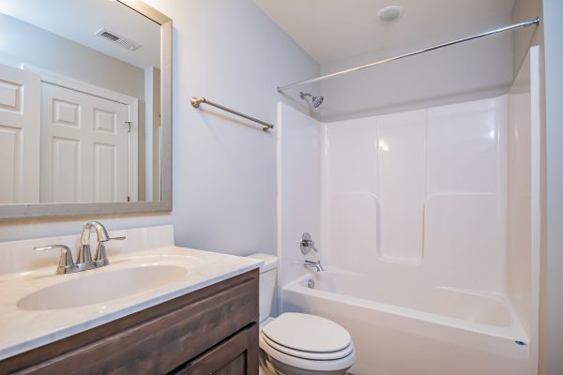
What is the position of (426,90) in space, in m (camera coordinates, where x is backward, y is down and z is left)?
(-2.21, -0.80, -1.19)

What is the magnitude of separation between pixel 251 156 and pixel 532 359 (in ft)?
5.78

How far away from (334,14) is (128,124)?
1619mm

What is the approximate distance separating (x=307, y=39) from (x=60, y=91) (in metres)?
1.87

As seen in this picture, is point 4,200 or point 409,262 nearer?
point 4,200

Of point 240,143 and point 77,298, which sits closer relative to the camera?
point 77,298

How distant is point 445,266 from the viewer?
6.75 feet

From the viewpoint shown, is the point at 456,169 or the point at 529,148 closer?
the point at 529,148

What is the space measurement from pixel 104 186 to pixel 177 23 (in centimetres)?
86

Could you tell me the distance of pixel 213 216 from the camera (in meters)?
1.50

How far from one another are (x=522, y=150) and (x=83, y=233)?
86.8 inches

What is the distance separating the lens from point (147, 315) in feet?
2.10

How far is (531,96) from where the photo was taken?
4.48 feet

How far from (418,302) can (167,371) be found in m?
2.00

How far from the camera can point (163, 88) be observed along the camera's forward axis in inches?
49.0

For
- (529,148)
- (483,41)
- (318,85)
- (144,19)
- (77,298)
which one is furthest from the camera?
(318,85)

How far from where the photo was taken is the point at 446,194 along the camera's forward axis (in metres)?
2.08

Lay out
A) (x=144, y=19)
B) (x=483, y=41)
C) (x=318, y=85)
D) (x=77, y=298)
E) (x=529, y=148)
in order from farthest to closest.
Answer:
(x=318, y=85), (x=483, y=41), (x=529, y=148), (x=144, y=19), (x=77, y=298)

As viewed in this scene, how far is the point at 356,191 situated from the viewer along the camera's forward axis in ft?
8.04

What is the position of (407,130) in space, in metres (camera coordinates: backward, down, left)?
(-2.24, -0.47, -1.05)

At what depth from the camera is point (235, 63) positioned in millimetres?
1657

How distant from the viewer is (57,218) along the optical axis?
3.05 feet

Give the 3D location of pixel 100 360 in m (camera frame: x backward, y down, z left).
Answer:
(-0.55, 0.36, 0.37)
